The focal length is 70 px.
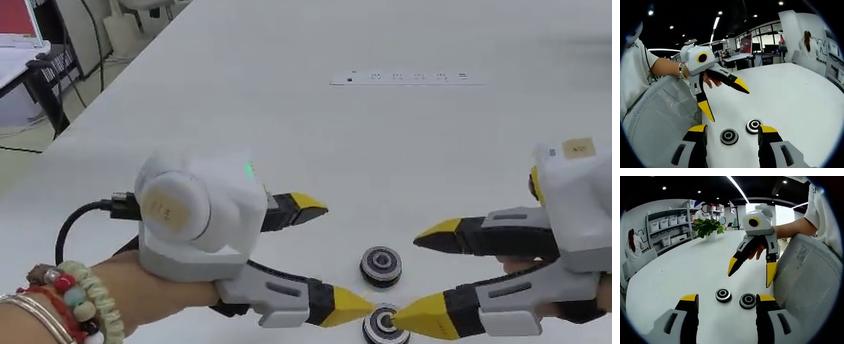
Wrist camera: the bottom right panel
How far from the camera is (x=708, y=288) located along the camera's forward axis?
0.229m

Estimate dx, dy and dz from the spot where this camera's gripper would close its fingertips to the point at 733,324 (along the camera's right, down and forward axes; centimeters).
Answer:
(0.2, 8.4, 0.6)

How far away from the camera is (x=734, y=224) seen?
2024 mm

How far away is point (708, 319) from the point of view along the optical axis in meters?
0.134

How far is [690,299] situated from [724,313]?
10.8 cm

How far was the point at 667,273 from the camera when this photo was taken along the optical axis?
0.316 metres

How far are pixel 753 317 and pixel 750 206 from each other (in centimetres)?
631.2

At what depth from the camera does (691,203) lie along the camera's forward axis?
1812 mm

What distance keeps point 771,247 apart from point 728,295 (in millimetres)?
158

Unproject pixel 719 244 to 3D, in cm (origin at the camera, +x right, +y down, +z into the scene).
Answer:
(-11.0, -15.6, 67.4)

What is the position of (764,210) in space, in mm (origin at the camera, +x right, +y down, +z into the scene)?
(81, -123, 135)

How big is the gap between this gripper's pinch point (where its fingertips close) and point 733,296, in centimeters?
9.1

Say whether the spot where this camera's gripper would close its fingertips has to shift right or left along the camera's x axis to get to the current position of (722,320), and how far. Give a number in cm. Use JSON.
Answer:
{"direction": "left", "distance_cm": 2.5}

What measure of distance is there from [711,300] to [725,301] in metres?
0.043

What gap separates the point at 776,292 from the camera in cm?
19.8

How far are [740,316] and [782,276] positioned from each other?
0.646 feet

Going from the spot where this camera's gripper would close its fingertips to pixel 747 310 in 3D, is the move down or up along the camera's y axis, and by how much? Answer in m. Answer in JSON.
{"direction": "down", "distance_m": 0.063}

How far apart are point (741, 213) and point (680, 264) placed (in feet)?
19.899

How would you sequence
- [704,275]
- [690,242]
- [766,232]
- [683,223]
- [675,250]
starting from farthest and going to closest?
[683,223]
[690,242]
[675,250]
[704,275]
[766,232]

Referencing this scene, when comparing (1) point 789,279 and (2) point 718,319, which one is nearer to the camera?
(2) point 718,319

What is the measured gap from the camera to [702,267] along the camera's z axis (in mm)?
346

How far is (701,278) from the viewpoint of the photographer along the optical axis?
0.900 ft

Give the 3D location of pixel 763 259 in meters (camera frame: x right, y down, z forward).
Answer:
(0.173, -0.013, 0.370)

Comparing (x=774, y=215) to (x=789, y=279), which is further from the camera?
(x=774, y=215)

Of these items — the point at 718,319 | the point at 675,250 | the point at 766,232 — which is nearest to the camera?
the point at 718,319

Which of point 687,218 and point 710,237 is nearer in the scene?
point 710,237

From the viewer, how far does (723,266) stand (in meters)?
0.345
